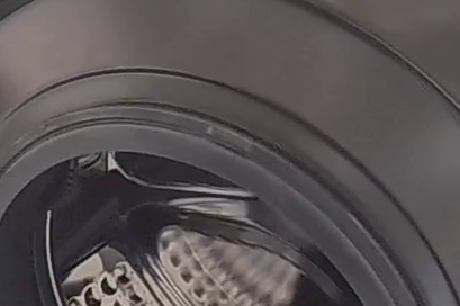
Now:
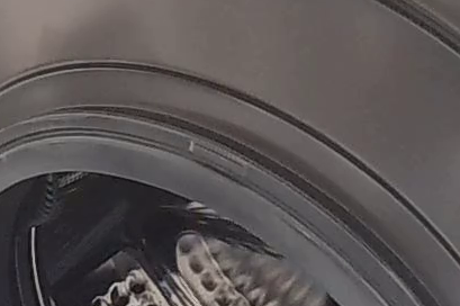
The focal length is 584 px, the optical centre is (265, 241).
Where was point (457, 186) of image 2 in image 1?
[398, 156]
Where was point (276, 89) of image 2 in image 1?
[271, 89]
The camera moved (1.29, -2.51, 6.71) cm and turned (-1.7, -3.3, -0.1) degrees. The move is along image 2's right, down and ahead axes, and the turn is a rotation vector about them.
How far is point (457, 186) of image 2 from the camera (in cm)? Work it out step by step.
Same point in image 1: (398, 156)
Lens distortion: too large to triangulate
Estimated depth ≈ 15.4 cm
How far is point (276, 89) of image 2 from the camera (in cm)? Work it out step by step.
Same point in image 1: (271, 89)
Lens distortion: small
With the camera's turn undone = (271, 89) rotated by (1.7, 3.3, 0.1) degrees = (305, 70)
Parallax in x = 305 − 276 = 29 px
Pixels from centre = 305 − 265 = 40 px
Depth = (focal length × move right − pixels from centre × move ahead) / parallax = (584 × 1.29 − 40 × 6.71) / 29 = (753.36 − 268.4) / 29 = 484.96 / 29 = 16.7 cm
